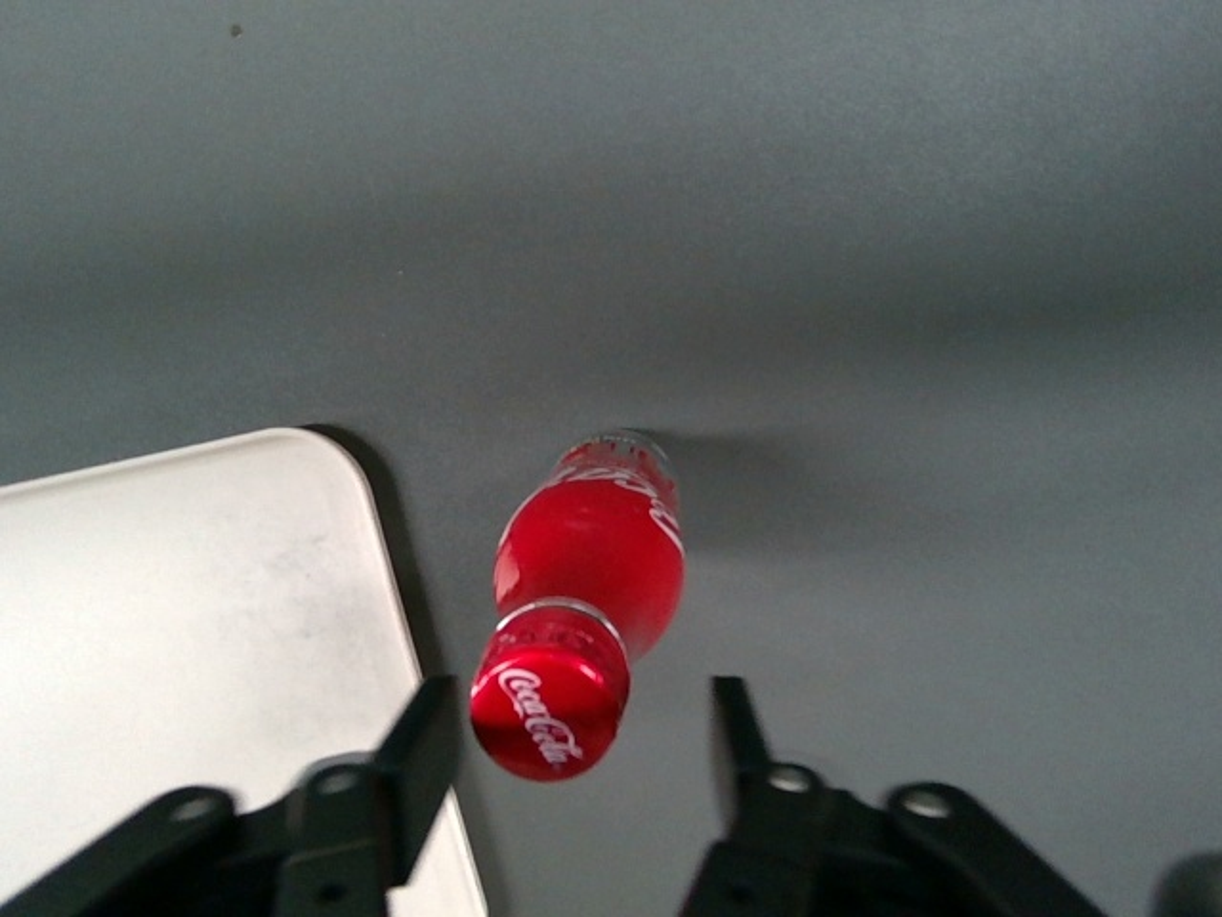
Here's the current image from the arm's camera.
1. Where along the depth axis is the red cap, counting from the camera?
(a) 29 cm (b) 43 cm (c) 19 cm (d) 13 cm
d
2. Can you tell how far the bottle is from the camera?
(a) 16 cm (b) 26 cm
a
